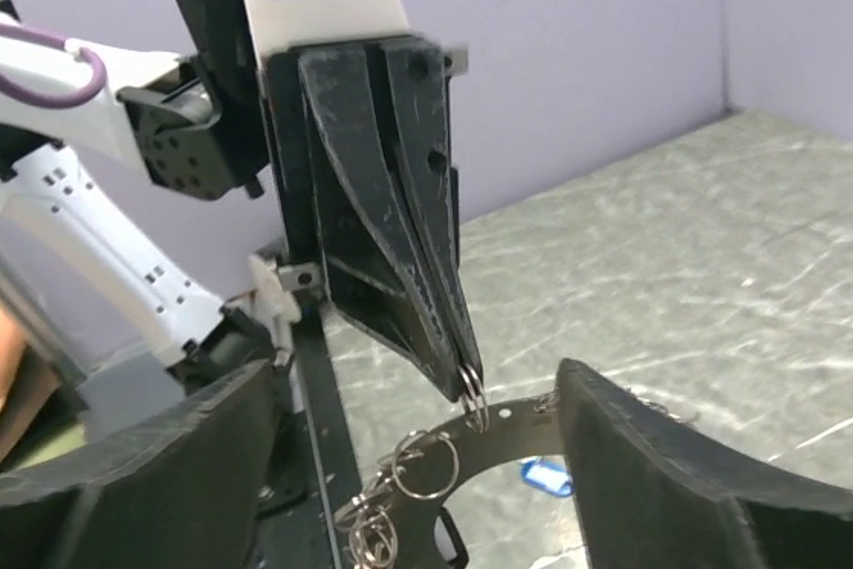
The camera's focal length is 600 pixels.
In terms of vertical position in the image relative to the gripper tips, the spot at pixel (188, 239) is further up.
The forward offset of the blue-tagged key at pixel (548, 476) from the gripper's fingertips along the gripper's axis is 4.9 inches.
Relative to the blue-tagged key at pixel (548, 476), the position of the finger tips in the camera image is higher.
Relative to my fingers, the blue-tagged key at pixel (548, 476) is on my right.
